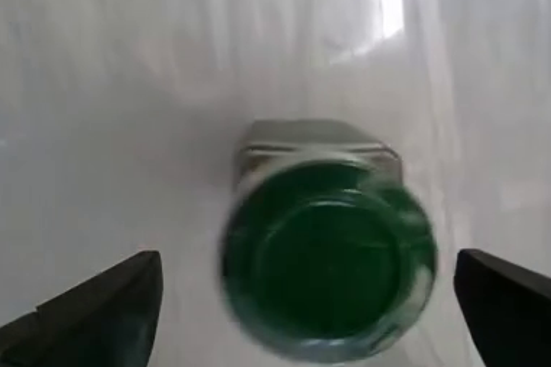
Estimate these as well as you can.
The Euclidean distance from the gripper fingertips to the green-lidded jar located at column 347, row 208 is 0.7 inches.
